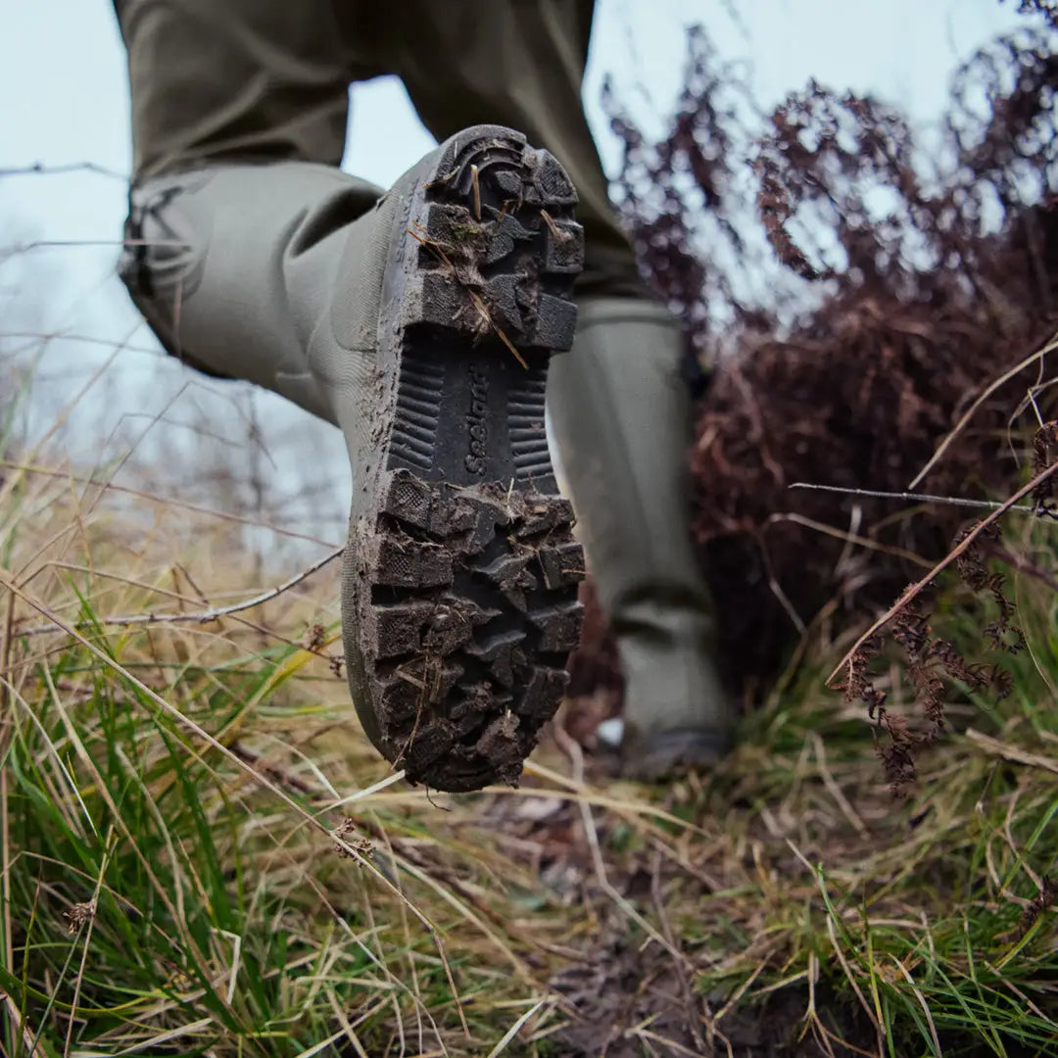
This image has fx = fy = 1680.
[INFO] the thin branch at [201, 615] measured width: 0.005m.
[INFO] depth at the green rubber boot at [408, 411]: 0.769m.
